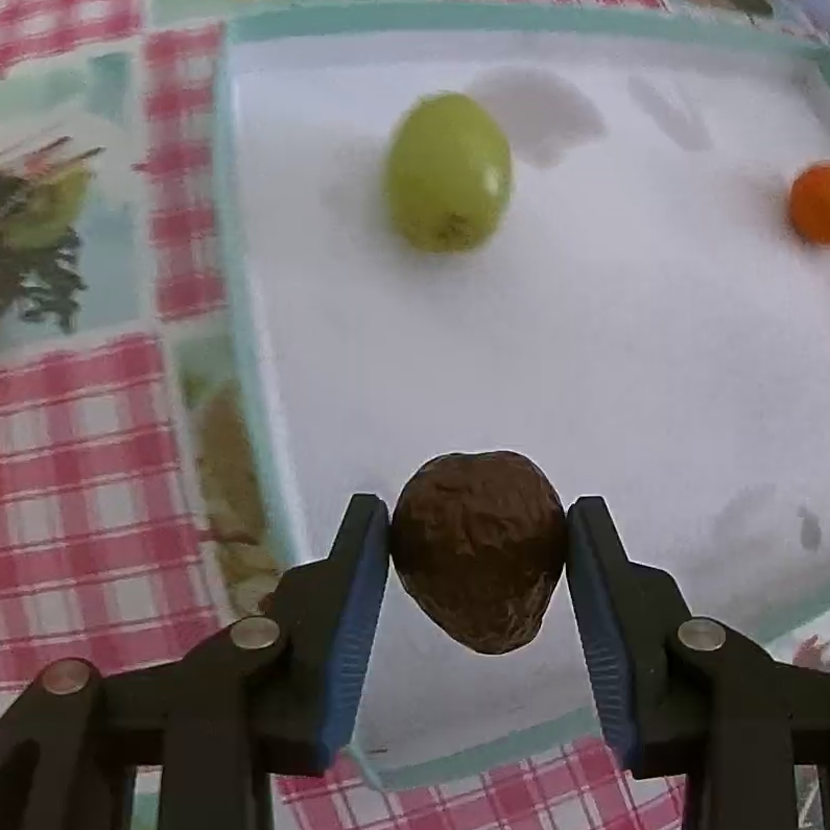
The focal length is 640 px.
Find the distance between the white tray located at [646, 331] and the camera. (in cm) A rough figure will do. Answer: 21 cm
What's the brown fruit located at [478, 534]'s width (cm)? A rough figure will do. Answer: 3 cm
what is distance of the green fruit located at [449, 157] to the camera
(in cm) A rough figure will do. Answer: 17 cm
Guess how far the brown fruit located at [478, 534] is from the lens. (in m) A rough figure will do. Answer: 0.11 m
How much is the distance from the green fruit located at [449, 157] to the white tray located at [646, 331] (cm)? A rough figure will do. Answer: 9 cm
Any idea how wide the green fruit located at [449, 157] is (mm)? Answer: 37 mm
